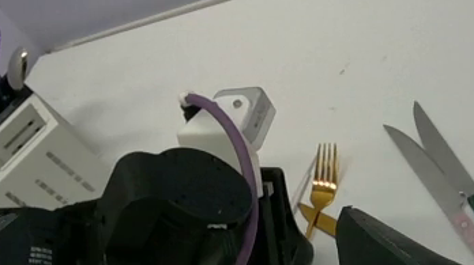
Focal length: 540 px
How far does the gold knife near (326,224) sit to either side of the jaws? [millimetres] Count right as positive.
+117
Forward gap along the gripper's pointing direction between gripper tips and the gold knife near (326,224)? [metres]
0.176
